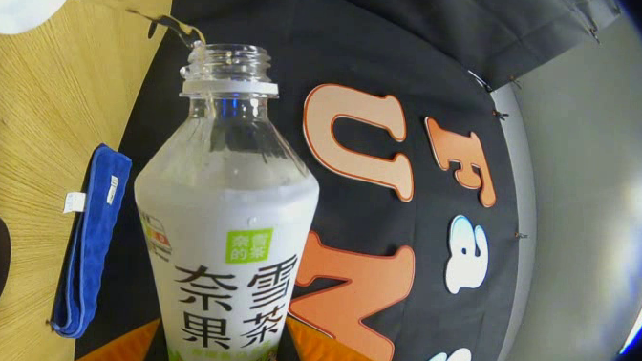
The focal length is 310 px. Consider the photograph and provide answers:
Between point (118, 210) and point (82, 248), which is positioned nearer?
point (82, 248)

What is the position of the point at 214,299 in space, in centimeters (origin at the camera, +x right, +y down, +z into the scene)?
(-2.9, 4.0, 8.1)

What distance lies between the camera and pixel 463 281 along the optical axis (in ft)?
2.636

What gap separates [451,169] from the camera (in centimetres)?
90.2

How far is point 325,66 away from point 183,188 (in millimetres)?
757

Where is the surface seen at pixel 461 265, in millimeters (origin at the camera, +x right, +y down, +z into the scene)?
(435, 264, 812)

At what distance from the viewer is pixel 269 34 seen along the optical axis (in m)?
0.697

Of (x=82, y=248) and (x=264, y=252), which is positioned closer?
(x=264, y=252)

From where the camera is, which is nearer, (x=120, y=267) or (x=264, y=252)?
(x=264, y=252)

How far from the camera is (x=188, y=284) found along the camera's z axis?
0.079 metres

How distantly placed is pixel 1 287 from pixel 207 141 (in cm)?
24.8

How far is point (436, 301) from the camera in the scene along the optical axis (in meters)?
0.715

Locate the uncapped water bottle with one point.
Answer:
(226, 245)

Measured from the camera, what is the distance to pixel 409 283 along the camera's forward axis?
2.213 feet

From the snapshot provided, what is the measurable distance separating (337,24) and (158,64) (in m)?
0.525

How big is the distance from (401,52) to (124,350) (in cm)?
106.1

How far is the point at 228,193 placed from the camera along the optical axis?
2.83 inches

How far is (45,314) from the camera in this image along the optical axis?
22.4cm
